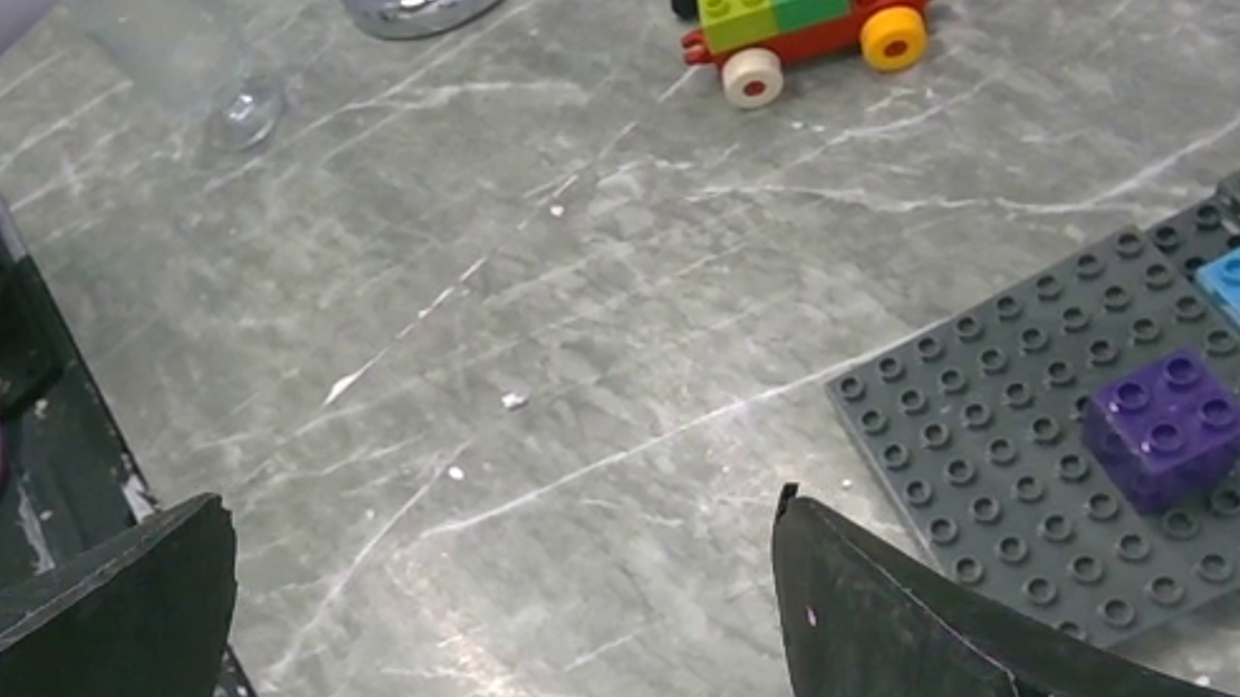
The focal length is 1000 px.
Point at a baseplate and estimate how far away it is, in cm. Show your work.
Position in the image: (963, 415)
Edge pixels: (1019, 283), (1178, 618)
Apparent size = √((1178 - 1019)² + (618 - 283)²) = 371 px
Physical size ≈ 13.0 cm
Depth = focal length · physical size / apparent size = 1000 · 13.0 / 371 = 35.0 cm
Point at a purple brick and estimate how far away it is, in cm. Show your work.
Position in the image: (1165, 428)
Edge pixels: (1110, 472), (1223, 387)
Apparent size = √((1223 - 1110)² + (472 - 387)²) = 141 px
Physical size ≈ 4.1 cm
Depth = focal length · physical size / apparent size = 1000 · 4.1 / 141 = 29.1 cm
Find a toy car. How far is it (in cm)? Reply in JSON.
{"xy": [789, 6], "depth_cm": 44.0}
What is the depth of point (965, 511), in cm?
34.7
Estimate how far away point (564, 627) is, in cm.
40.4
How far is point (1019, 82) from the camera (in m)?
0.43
